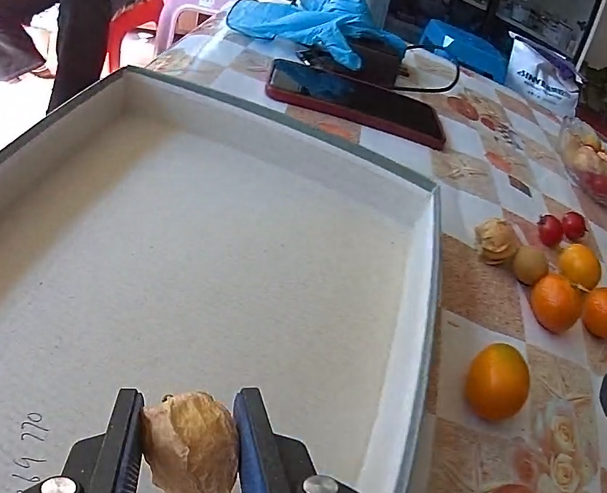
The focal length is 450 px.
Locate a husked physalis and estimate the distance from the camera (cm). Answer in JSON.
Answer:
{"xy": [191, 448], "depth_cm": 9.4}

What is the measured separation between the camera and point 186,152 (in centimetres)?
26.0

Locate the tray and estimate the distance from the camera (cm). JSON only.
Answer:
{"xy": [81, 261], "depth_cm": 18.3}

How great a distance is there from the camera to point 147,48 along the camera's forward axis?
158.1cm

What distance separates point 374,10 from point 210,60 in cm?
132.5

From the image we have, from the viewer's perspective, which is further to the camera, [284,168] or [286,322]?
[284,168]

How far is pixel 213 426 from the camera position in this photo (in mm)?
99

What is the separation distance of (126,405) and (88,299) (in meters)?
0.09

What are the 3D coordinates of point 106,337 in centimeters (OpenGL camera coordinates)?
(-7.7, -3.6, -16.2)

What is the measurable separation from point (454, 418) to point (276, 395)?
0.290 feet

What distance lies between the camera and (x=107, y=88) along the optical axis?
24.1 centimetres

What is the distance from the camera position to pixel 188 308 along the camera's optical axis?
18.4 cm

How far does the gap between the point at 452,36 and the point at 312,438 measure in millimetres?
1525

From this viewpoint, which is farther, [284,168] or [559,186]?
[559,186]

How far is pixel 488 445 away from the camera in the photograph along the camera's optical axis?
0.613ft

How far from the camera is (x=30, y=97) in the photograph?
1219 millimetres

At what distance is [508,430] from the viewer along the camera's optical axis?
19.6 cm

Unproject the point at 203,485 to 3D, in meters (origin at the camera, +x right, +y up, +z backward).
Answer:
(-0.022, -0.057, -0.095)

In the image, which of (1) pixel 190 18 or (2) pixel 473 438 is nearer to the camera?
(2) pixel 473 438
